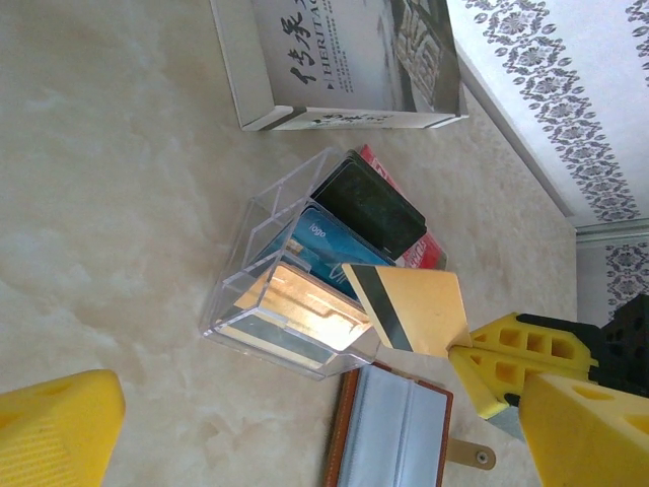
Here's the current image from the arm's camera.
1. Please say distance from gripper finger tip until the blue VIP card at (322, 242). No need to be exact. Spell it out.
fifteen centimetres
